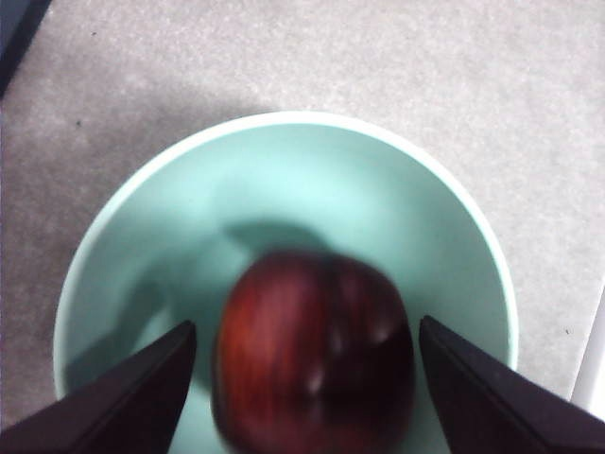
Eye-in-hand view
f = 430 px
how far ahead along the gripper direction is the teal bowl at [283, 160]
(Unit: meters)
About 0.029 meters
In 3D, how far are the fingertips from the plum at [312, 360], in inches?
About 0.8 inches
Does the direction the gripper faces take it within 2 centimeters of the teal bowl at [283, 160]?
No
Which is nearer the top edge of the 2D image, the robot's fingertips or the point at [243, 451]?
The robot's fingertips
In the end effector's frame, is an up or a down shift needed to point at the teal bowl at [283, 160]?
Up
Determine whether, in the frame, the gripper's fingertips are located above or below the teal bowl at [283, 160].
Below
